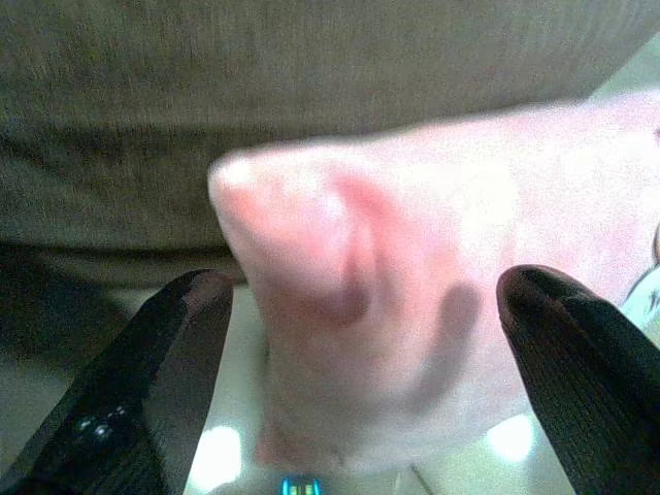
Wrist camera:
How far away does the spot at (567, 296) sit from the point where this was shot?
8.0 centimetres.
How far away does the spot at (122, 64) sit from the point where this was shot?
12.7 centimetres.
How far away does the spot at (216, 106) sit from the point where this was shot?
14.3 centimetres.
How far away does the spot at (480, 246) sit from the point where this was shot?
13.8 centimetres.
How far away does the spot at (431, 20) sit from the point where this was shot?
14.4 centimetres.
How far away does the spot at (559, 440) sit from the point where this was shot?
7.8 centimetres.
